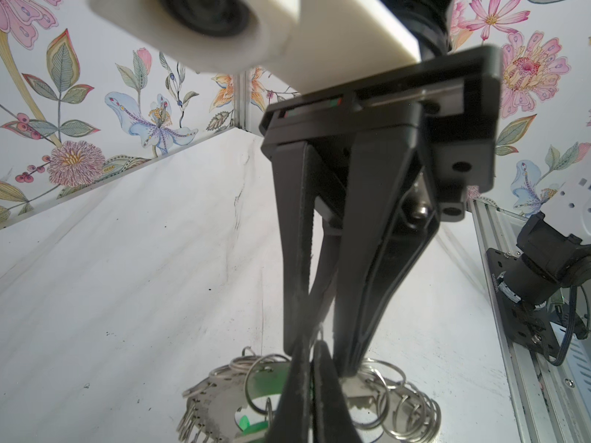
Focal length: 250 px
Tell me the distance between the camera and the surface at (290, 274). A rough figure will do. ~101 millimeters
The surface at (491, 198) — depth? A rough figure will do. ~632 millimeters
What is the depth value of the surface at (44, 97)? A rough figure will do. ~405 millimeters
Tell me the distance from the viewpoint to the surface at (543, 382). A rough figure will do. ~307 millimeters
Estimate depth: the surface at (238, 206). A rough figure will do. ~493 millimeters
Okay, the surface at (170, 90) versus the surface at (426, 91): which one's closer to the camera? the surface at (426, 91)
